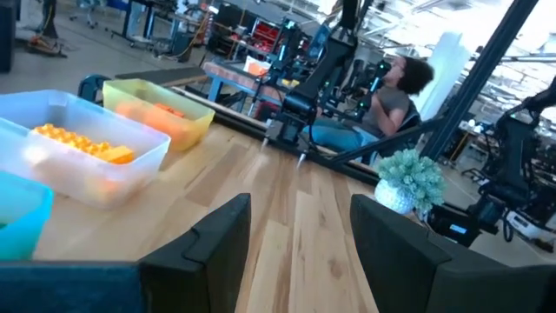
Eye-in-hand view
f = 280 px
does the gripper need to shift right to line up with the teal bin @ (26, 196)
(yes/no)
No
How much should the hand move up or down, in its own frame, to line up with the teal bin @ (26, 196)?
Down 5.2 centimeters
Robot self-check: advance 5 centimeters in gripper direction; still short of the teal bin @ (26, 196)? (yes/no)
Yes
